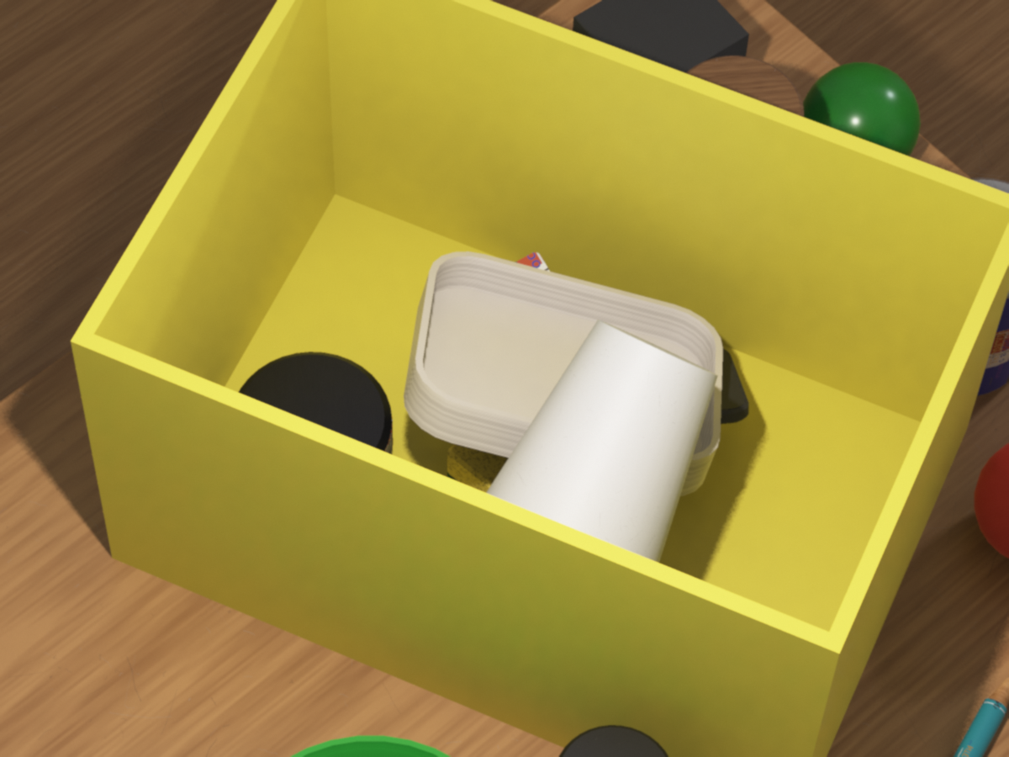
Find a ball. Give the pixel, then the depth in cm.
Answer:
(866, 105), 171.5 cm

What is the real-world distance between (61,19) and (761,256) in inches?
48.21

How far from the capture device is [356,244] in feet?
5.70

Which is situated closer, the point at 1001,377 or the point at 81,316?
the point at 1001,377

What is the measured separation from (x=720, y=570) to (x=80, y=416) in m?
0.35

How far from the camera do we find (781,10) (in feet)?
8.95

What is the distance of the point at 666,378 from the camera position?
147.5 cm

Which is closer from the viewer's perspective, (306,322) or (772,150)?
(772,150)

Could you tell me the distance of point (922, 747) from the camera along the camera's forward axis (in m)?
1.59

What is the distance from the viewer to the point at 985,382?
1.68 metres

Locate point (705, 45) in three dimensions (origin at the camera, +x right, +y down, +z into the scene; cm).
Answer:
(10.8, -18.0, 169.9)

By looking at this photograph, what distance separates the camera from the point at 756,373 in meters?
1.70

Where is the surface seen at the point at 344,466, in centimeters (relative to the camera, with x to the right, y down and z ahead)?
(-7.3, 4.0, 143.5)

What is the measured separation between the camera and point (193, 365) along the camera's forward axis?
162.0 centimetres

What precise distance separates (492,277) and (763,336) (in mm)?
158

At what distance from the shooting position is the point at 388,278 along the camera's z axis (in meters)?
1.73

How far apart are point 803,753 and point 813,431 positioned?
10.04 inches

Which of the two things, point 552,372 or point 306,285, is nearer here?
point 552,372
